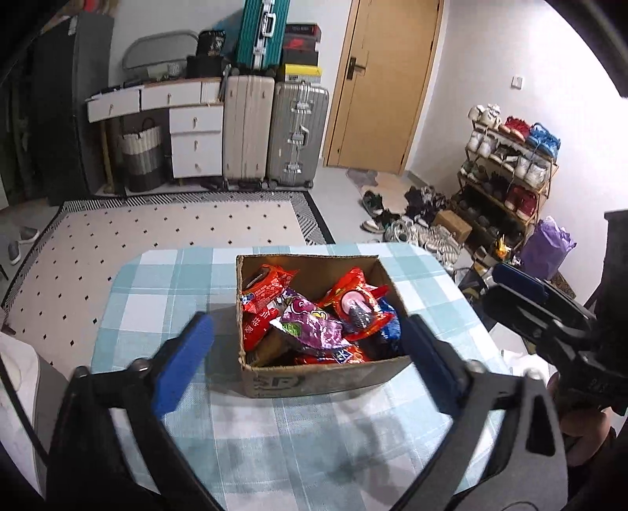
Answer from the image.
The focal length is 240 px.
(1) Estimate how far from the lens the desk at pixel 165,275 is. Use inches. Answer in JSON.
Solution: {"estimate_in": 17.2}
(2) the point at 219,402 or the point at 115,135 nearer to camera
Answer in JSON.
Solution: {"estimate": "point at 219,402"}
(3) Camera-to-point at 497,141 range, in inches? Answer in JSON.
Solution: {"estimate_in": 51.4}
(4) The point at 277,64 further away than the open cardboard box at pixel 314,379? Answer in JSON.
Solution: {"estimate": true}
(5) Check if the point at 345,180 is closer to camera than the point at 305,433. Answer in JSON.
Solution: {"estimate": false}
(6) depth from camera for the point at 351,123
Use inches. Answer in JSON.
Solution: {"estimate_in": 83.6}
